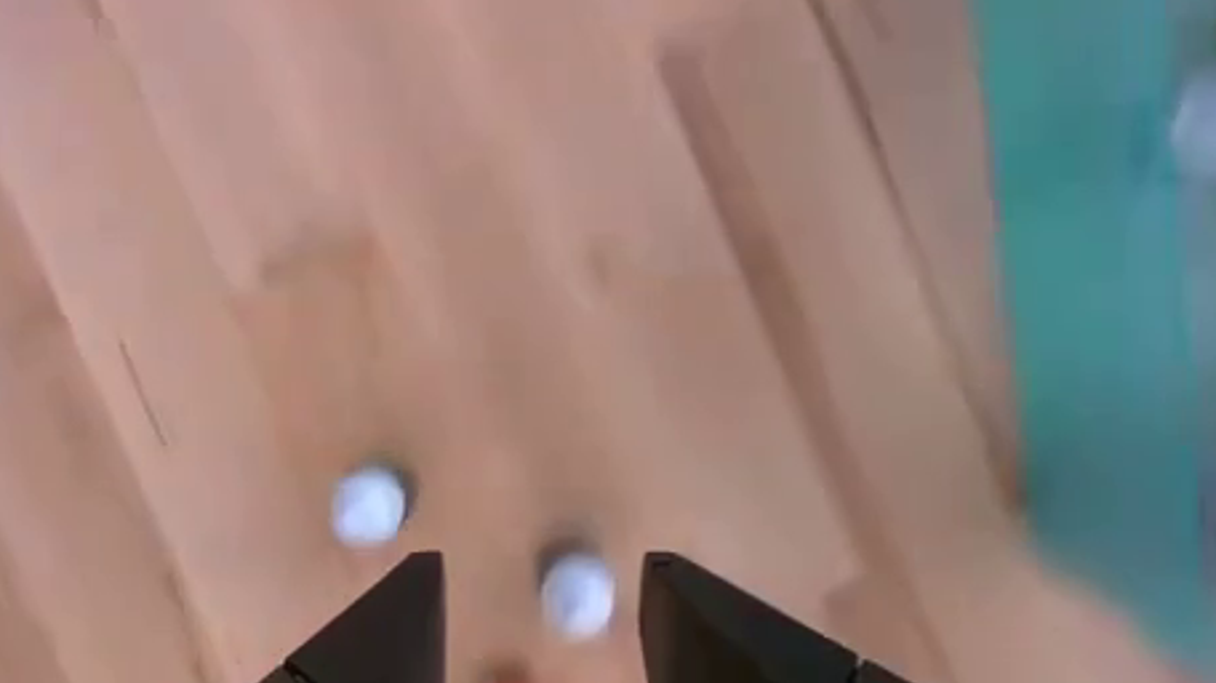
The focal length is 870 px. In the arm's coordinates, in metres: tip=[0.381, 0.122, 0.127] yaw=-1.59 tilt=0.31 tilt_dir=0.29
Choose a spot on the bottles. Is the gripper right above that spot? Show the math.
Bottles: pixel (574, 596)
Where the gripper would land: (565, 490)
Gap right in the picture ≈ 0.002 m
Gap up in the picture ≈ -0.021 m
Picture right, in the arm's axes = (cos(yaw), sin(yaw)) = (cos(-1.59), sin(-1.59)) = (-0.019, -1.000)
Picture up, in the arm's axes = (-sin(yaw), cos(yaw)) = (1.000, -0.019)
Move = gap right · picture right + gap up · picture up = 0.002 · (-0.019, -1.000) + (-0.021) · (1.000, -0.019) = (-0.021, -0.002) m
Goal = tip + move = (0.381, 0.122) + (-0.021, -0.002) = (0.360, 0.120) m
Distance to move = √((-0.021)² + (-0.002)²) = 0.021 m
Lined up (within 0.02 m)? 0.021 ≥ 0.02, so no
